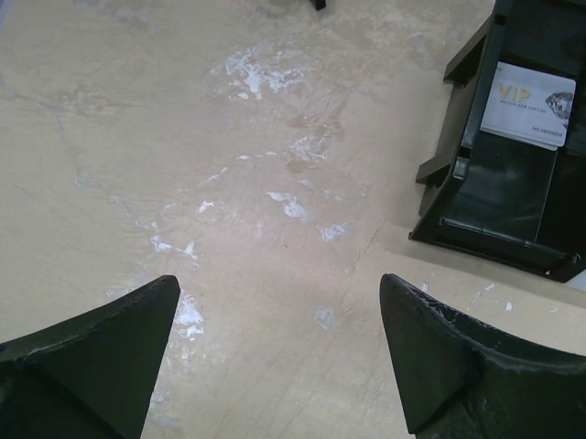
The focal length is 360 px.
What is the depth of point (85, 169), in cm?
29.7
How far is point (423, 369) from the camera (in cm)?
9.9
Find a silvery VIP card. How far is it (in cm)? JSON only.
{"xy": [527, 110], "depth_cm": 28.9}
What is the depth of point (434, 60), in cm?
30.2
